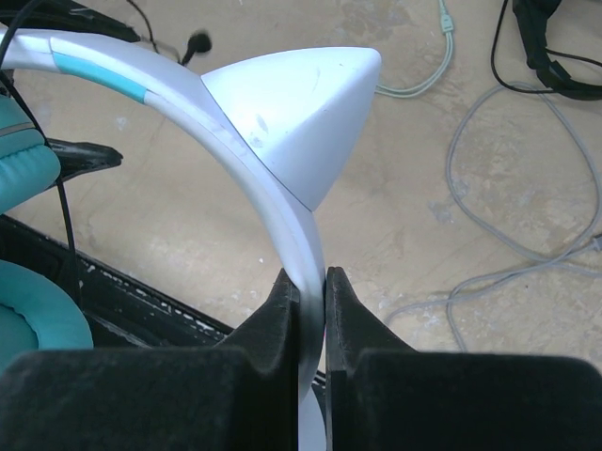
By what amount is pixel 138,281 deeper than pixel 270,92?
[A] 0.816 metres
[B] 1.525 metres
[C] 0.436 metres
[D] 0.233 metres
C
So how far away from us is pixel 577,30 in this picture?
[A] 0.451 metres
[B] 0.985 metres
A
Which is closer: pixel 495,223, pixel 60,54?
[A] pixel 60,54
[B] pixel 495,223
A
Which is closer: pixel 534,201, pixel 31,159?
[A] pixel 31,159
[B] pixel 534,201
A
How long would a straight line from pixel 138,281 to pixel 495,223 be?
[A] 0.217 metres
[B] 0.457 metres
B
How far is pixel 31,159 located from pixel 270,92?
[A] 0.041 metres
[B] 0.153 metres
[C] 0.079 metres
C
